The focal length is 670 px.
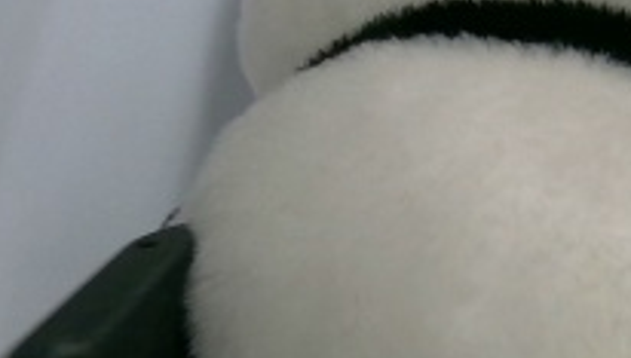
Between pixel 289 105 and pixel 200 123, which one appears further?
pixel 200 123

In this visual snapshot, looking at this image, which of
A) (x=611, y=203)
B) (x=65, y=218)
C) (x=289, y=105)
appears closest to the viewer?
(x=611, y=203)

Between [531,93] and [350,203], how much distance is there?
3.0 centimetres

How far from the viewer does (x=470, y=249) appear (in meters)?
0.074

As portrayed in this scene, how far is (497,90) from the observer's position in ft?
0.293

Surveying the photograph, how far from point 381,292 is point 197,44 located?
0.155m

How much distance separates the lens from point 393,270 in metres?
0.076

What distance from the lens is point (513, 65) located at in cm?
9.3

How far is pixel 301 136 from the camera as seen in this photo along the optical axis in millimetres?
94

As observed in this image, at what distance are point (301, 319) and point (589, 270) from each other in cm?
3.4

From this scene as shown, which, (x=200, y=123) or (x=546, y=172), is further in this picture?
(x=200, y=123)

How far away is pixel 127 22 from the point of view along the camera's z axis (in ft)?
0.709

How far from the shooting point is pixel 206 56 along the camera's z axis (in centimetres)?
21.3

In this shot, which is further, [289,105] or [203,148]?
[203,148]

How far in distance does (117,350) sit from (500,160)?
4.9 cm

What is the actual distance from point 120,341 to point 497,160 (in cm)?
4.8

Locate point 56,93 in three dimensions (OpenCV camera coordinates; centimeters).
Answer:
(-7.4, -2.4, 20.7)

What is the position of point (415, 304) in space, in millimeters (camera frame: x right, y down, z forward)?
(11, 14, 73)

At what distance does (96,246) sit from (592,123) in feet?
0.479

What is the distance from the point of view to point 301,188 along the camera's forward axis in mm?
88

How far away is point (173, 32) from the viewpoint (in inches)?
8.49

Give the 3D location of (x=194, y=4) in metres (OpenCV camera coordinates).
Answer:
(-0.037, -0.054, 0.219)

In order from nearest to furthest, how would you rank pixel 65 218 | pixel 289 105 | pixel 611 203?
pixel 611 203, pixel 289 105, pixel 65 218
